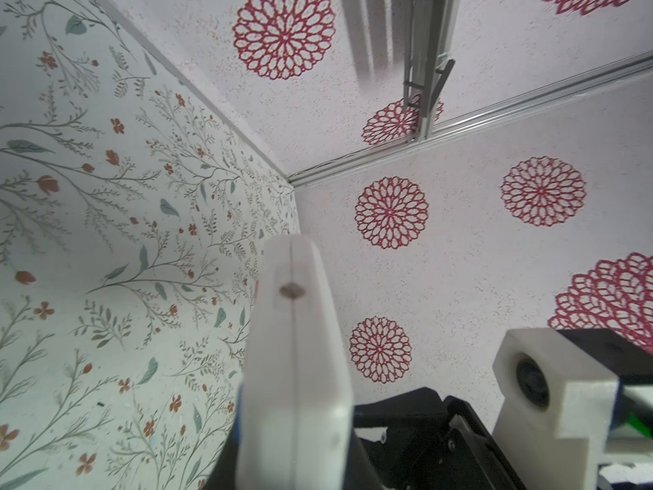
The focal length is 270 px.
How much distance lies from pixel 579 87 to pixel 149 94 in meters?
0.962

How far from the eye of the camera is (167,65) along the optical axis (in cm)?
39.7

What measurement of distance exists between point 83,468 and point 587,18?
95.6 cm

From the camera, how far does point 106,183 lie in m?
0.253

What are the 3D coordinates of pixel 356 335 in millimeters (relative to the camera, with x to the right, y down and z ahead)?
(82, 251, 837)

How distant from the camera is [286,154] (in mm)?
795

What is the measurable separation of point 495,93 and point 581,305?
51.6 cm

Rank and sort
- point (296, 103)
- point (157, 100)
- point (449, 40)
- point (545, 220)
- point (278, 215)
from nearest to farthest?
1. point (157, 100)
2. point (449, 40)
3. point (296, 103)
4. point (278, 215)
5. point (545, 220)

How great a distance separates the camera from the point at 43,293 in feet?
0.605

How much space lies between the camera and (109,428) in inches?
8.42

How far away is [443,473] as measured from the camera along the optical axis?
168 millimetres

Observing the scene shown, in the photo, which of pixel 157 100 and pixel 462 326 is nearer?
pixel 157 100

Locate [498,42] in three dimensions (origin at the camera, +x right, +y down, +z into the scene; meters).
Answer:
(0.331, -0.372, 0.579)

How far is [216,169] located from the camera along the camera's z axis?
0.459 m

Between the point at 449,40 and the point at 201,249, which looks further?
the point at 449,40

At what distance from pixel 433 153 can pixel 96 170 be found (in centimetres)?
82.7

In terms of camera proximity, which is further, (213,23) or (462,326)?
(462,326)

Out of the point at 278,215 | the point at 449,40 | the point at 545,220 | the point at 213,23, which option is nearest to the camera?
the point at 213,23

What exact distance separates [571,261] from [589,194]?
15.8cm

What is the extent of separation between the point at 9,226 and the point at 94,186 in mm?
79

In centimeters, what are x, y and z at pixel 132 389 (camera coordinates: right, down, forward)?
(-18.4, 12.8, 23.9)

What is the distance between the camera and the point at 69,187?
8.58 inches

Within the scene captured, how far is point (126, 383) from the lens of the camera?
23.5 centimetres
